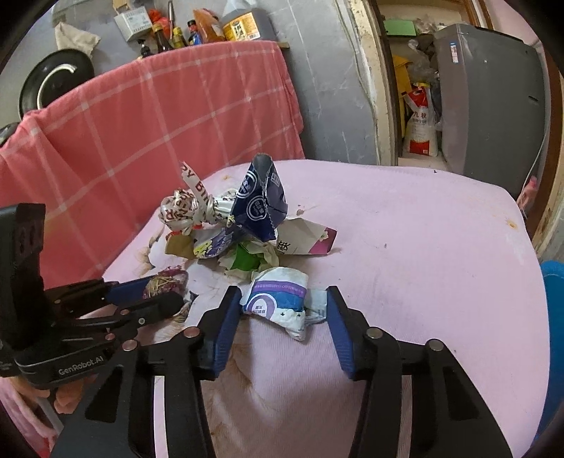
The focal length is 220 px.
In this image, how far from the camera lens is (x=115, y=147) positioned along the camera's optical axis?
21.4 centimetres

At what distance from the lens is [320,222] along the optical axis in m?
0.187

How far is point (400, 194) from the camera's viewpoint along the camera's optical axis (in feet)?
0.589

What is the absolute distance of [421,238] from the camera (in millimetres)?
134

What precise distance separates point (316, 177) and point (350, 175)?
0.042 metres

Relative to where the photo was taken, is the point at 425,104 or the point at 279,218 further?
the point at 425,104

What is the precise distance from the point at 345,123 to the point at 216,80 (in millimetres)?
405

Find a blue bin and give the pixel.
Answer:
(553, 317)

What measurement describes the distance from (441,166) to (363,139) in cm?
89.2

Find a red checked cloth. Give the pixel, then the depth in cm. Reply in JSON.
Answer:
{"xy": [158, 116], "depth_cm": 25.3}

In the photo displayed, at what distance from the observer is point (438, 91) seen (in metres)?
0.857

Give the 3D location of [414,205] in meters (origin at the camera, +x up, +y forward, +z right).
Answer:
(0.026, 0.163, 0.118)

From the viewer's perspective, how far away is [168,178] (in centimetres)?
31.1

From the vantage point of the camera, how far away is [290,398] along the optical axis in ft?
0.264

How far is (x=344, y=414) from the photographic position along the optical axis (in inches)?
2.72

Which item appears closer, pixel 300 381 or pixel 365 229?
pixel 300 381

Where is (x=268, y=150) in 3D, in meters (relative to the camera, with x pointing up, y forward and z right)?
(0.200, 0.484, -0.028)

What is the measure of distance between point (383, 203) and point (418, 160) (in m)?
1.341

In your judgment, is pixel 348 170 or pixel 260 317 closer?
pixel 260 317
